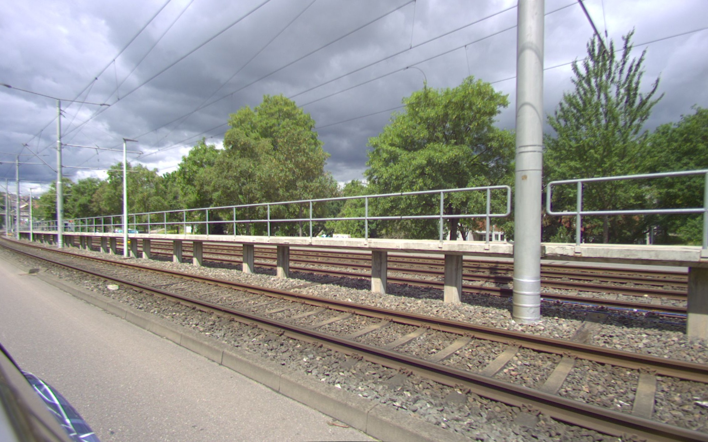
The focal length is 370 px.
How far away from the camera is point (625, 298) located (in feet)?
22.3

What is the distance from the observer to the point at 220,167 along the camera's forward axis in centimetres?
3156

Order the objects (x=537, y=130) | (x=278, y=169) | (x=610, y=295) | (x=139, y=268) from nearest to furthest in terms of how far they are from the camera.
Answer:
(x=537, y=130) → (x=610, y=295) → (x=139, y=268) → (x=278, y=169)

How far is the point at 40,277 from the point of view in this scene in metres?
10.5

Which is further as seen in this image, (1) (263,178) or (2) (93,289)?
(1) (263,178)

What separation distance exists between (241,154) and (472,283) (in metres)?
26.8

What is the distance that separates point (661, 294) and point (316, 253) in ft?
42.5

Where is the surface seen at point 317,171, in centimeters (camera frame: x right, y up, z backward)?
(-232, 350, -2755)

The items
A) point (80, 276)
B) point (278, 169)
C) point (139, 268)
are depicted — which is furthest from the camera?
point (278, 169)

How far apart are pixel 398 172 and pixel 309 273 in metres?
15.6

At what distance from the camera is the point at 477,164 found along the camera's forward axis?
1150 inches

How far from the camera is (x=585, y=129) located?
72.9ft

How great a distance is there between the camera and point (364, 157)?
29857 millimetres

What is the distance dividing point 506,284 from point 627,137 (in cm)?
1664

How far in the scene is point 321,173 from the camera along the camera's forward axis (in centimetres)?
2697

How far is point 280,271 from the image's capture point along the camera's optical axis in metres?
11.6

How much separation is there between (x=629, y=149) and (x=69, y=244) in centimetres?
3675

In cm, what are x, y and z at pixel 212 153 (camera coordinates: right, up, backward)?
(-1331, 632, -3601)

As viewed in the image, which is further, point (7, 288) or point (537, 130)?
point (7, 288)

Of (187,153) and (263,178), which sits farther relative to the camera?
(187,153)

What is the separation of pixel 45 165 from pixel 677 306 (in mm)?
34180

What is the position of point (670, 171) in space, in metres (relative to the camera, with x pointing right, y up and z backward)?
(3.77, 0.55, -4.31)

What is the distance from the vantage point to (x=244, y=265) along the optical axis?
13202 mm
